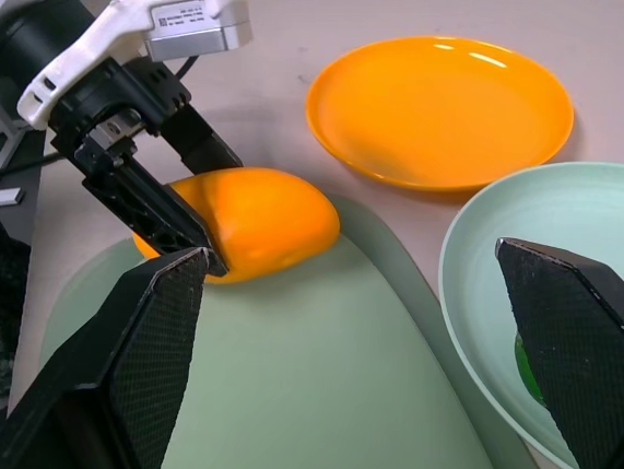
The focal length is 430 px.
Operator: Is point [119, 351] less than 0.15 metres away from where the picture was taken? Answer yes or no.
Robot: yes
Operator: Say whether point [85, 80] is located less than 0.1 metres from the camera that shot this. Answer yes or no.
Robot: no
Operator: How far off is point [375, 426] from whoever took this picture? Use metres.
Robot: roughly 0.197 metres
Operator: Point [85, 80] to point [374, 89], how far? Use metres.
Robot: roughly 0.254 metres
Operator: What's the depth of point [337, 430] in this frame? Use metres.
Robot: roughly 0.198 metres
